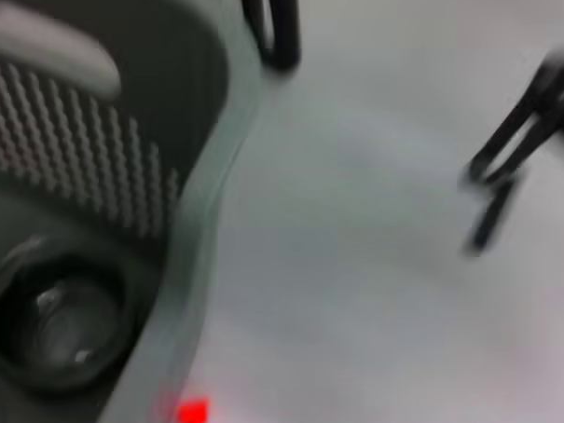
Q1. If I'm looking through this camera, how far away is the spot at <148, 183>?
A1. Roughly 284 millimetres

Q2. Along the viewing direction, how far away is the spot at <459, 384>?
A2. Roughly 337 millimetres

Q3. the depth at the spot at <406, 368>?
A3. Roughly 338 millimetres

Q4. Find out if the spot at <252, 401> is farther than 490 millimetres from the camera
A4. No

